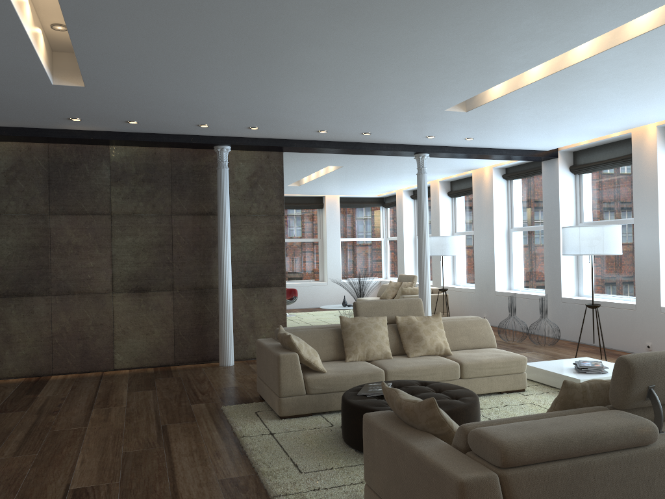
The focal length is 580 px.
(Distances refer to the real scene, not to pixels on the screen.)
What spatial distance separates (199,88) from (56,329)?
3.85m

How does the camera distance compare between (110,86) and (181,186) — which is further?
(181,186)

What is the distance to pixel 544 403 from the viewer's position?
5.30 m

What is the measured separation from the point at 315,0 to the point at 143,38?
134cm

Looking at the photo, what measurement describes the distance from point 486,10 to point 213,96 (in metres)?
2.84

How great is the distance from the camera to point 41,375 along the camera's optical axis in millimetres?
7137

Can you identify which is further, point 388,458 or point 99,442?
point 99,442

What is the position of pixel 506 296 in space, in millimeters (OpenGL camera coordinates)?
(3180, -859, -10504)

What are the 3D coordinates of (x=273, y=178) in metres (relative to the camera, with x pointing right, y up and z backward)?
(-0.83, 1.00, -8.11)

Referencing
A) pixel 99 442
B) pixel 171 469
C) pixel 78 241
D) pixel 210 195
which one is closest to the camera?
pixel 171 469

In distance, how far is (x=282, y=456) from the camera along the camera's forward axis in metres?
4.08

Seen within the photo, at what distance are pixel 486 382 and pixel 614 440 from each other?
3.29 m

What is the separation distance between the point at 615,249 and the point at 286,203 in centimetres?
968

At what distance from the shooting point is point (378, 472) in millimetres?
2900

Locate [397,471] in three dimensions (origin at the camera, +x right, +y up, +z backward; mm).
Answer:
(303, -1031, -2677)

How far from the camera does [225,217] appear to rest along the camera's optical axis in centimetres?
759

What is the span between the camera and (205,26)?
387 cm

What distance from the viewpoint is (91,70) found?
15.5ft

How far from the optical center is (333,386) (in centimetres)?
512

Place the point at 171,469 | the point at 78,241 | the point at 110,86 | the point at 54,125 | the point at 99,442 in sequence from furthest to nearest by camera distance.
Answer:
the point at 78,241, the point at 54,125, the point at 110,86, the point at 99,442, the point at 171,469

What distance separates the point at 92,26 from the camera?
151 inches

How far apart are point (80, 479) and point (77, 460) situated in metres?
0.40
